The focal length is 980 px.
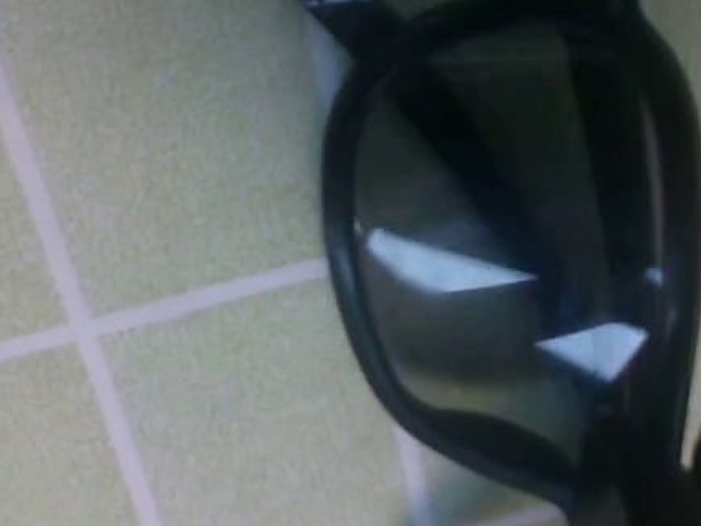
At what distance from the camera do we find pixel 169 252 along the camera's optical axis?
0.14 metres

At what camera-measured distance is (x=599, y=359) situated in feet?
0.44

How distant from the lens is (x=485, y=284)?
133 millimetres

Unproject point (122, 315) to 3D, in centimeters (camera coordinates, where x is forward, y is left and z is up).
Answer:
(13.6, 3.2, -0.7)

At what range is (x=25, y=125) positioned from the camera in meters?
0.13

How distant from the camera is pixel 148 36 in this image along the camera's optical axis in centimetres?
12.6

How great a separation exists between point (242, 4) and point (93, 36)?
1.9 cm

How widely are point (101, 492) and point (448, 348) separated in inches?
2.21

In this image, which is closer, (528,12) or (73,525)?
(528,12)

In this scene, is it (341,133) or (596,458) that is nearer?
(596,458)

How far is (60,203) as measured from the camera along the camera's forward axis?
130mm

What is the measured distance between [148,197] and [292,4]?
0.03m

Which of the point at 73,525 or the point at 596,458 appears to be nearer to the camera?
the point at 596,458

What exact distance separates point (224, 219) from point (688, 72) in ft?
0.22

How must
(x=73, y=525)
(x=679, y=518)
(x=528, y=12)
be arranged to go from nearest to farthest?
(x=679, y=518)
(x=528, y=12)
(x=73, y=525)

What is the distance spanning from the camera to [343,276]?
5.25 inches

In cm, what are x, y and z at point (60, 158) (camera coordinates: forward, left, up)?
(12.9, 3.8, 1.4)

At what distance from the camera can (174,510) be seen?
14.7 cm

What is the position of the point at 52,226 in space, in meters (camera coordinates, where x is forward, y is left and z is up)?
(0.131, 0.040, 0.005)

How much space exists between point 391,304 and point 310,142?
24 millimetres

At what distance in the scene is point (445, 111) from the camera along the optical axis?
0.13 metres

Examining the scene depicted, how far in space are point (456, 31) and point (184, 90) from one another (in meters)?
0.04

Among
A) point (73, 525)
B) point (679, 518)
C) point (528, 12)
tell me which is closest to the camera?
point (679, 518)
